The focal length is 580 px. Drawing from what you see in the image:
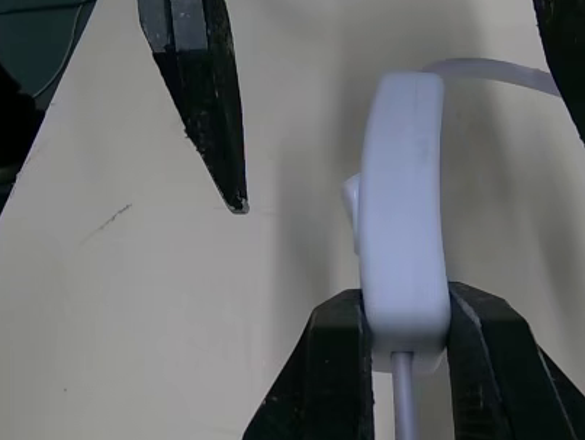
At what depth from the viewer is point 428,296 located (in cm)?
8.4

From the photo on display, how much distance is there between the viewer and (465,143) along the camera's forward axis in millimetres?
220

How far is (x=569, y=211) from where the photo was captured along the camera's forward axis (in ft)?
0.654

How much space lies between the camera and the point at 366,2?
0.269m

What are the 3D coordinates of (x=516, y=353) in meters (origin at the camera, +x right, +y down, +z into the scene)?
(0.028, 0.017, 0.069)

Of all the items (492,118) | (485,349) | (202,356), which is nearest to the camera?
(485,349)

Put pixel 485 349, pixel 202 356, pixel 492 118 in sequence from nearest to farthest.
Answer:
pixel 485 349
pixel 202 356
pixel 492 118

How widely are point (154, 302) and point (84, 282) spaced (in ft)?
0.088

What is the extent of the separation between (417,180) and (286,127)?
0.458 ft

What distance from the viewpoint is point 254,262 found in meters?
0.198

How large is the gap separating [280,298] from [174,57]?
9.9cm

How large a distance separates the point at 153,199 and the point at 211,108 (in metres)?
0.115

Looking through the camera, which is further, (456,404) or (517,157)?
(517,157)

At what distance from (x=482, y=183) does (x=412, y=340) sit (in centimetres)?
13.9

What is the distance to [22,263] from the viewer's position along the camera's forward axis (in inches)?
8.15

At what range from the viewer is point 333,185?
21.3cm

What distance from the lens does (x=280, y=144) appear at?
22.6 centimetres

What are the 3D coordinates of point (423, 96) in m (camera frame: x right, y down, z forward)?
(0.024, -0.023, 0.104)

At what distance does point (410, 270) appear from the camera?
8.7 centimetres

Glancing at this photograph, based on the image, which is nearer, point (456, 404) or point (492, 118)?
point (456, 404)

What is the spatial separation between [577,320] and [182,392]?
12.7cm

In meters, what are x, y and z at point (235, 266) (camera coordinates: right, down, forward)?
(-0.019, 0.016, 0.198)

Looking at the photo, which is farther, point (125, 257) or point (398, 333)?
point (125, 257)
